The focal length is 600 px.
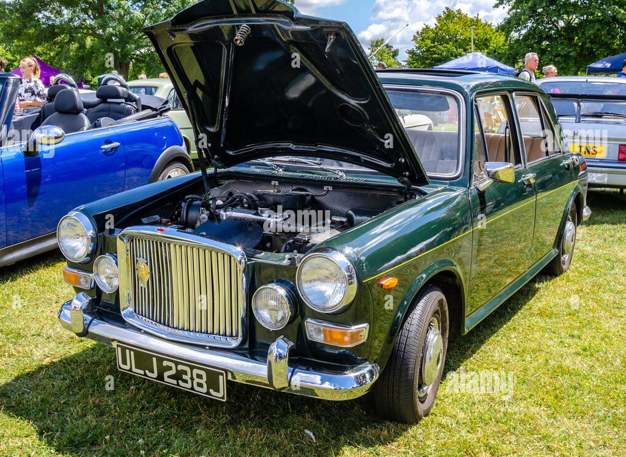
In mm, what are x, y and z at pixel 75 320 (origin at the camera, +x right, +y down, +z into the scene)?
(-1286, 500, 3189)

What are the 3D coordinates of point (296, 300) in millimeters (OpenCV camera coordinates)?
(-73, 325, 2692)

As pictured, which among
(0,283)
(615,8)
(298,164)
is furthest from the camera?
(615,8)

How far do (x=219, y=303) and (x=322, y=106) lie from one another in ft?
4.58

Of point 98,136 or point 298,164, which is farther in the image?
point 98,136

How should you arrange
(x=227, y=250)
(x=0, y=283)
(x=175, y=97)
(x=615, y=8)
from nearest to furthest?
(x=227, y=250) → (x=0, y=283) → (x=175, y=97) → (x=615, y=8)

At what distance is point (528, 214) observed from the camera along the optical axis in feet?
14.3

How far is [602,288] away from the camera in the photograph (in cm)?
532

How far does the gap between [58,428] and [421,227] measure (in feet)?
7.05

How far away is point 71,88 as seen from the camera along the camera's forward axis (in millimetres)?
6098

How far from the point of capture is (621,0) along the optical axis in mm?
28883

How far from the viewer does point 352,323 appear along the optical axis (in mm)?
2619

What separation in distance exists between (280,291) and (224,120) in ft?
5.78

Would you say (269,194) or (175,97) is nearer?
(269,194)

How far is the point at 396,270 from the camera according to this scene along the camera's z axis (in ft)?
9.20

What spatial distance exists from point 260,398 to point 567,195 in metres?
3.39

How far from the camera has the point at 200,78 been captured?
3.84m

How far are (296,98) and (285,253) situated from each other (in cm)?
121

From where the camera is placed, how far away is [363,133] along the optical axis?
11.6ft

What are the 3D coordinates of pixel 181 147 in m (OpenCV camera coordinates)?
(-1.54, -0.95, 7.01)

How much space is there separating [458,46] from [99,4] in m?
39.7

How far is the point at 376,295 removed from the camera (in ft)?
8.82

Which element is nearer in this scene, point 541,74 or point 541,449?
point 541,449
